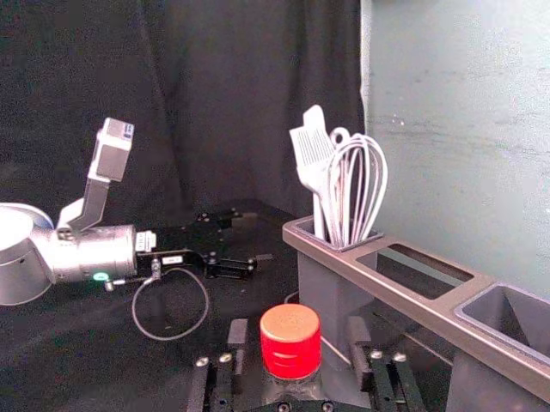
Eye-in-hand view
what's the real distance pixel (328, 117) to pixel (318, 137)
638 mm
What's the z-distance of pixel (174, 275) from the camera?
541 mm
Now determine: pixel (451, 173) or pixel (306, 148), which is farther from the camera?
pixel (451, 173)
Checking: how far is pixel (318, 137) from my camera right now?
273 mm
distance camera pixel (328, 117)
877 mm
